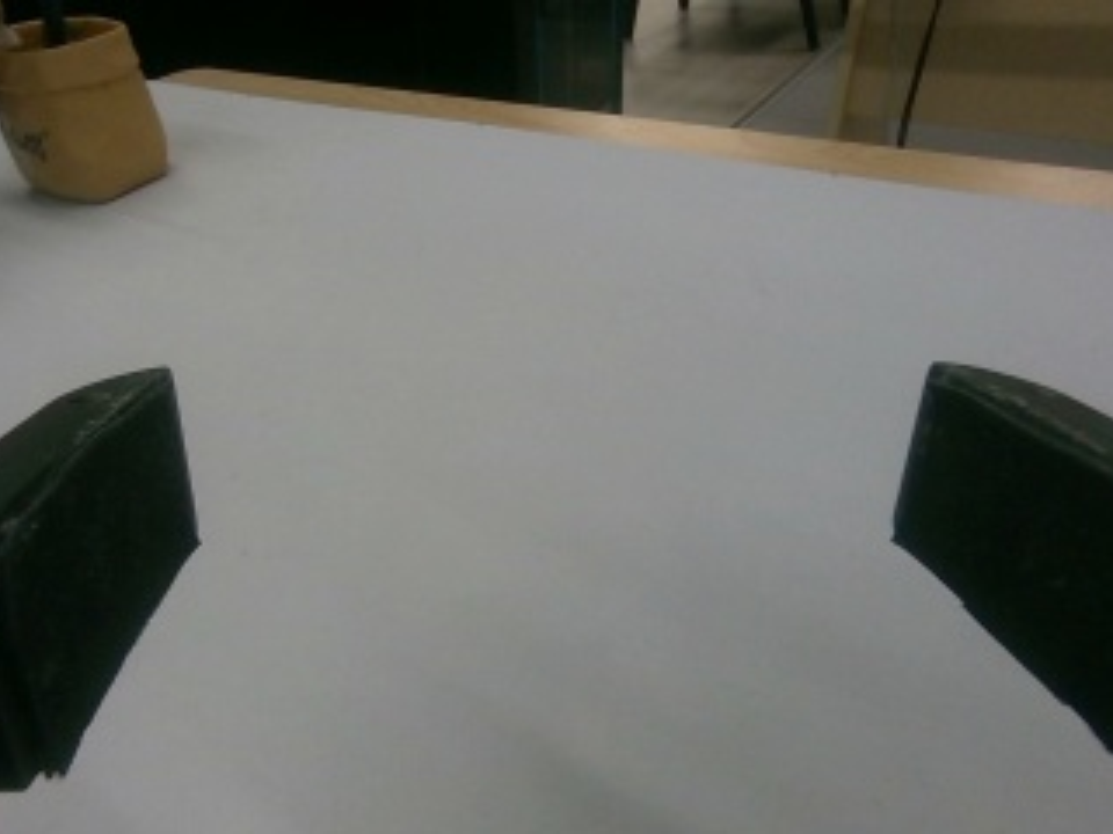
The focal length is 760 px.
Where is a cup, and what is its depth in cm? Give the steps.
Pixel: (74, 112)
Edges: (2, 135), (143, 84)
Apparent size = √((143 − 2)² + (135 − 84)²) = 150 px
Actual size ≈ 7.7 cm
Depth = focal length × actual size / apparent size = 760 × 7.7 / 150 = 39.0 cm
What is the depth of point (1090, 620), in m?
0.068
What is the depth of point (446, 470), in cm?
22.0
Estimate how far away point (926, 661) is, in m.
0.159
